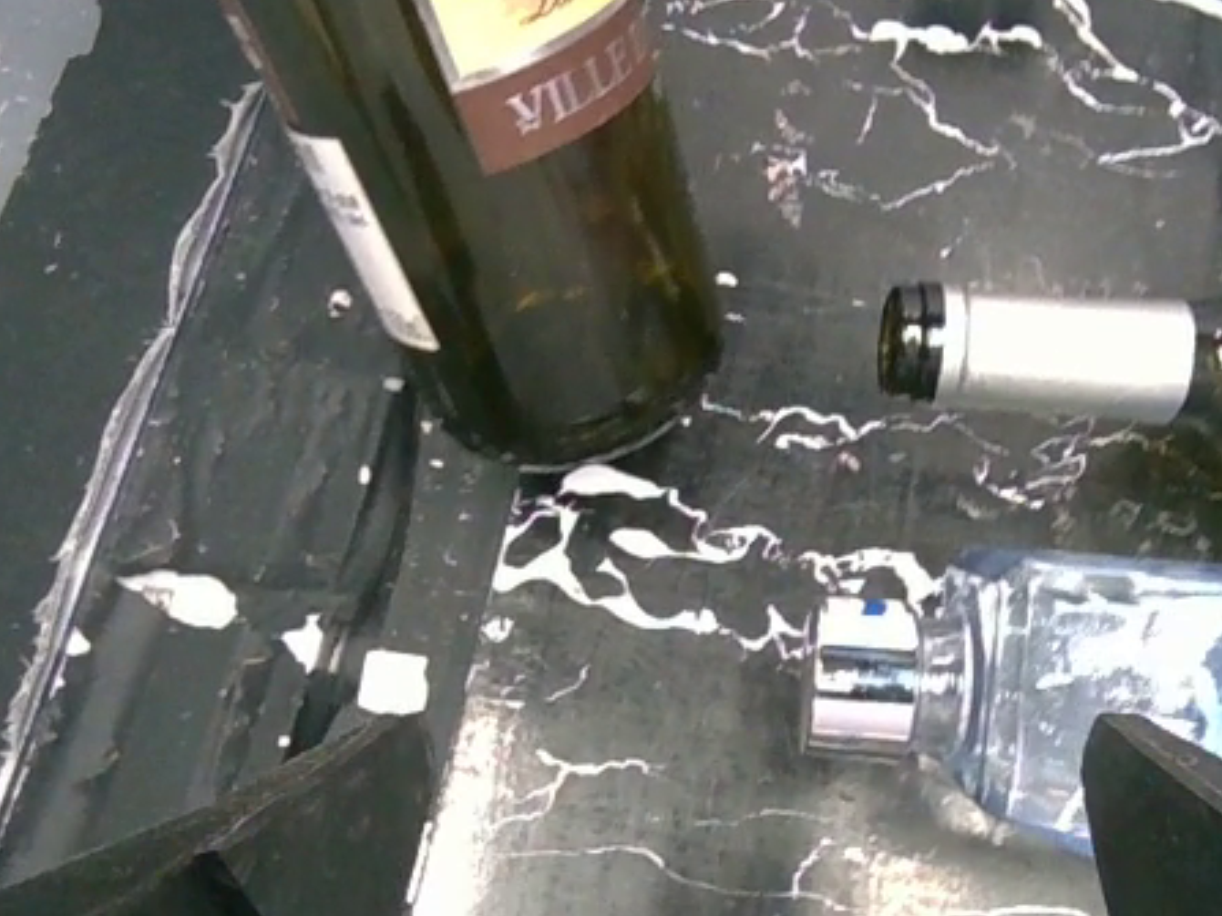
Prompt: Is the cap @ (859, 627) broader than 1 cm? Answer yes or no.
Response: yes

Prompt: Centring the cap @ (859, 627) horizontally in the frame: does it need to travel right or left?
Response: left

